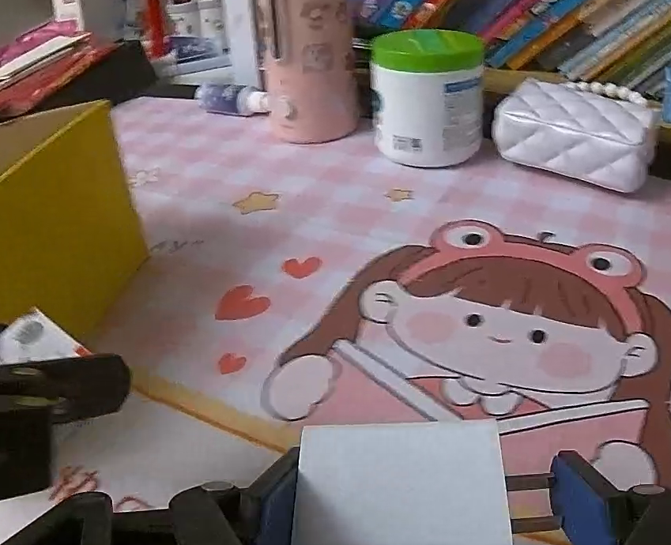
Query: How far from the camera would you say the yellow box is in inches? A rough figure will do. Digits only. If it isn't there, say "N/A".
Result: 11
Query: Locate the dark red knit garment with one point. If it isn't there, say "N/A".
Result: N/A
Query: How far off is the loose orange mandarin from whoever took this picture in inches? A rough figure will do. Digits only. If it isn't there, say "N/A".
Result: N/A
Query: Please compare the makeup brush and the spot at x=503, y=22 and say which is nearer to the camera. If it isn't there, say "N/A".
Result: N/A
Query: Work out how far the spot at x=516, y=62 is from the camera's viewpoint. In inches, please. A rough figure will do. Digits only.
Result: 21
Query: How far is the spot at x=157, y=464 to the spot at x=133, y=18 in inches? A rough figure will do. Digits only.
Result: 33
